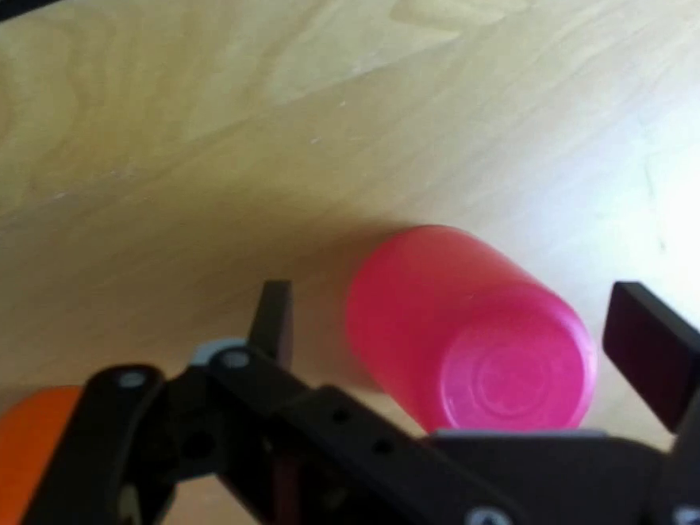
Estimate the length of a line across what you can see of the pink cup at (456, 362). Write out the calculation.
Real size ≈ 5.7 cm
Edges: (415, 420), (523, 271)
Size in pixels = sqrt((523 - 415)^2 + (420 - 271)^2) = 184 px
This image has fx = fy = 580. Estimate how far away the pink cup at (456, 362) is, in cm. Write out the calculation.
Distance = focal length * real size / size in pixels = 580 * 5.7 / 184 = 18.0 cm
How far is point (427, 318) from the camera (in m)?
0.18
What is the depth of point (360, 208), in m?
0.24
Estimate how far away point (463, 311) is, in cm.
16.8
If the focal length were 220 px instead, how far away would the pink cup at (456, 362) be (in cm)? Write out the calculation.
Distance = focal length * real size / size in pixels = 220 * 5.7 / 184 = 6.8 cm
